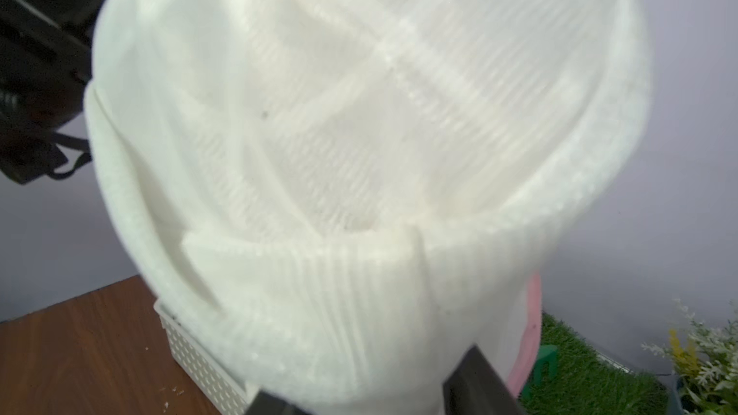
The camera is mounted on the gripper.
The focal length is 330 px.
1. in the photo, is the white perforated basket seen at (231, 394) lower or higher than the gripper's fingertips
Lower.
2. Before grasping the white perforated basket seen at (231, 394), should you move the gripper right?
no
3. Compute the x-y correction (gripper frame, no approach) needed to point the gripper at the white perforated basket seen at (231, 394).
Left by 0.152 m, down by 0.281 m.
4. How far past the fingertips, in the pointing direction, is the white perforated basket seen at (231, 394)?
0.150 m.
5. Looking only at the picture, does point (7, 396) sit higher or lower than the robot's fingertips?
Lower.
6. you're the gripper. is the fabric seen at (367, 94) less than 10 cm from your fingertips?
yes
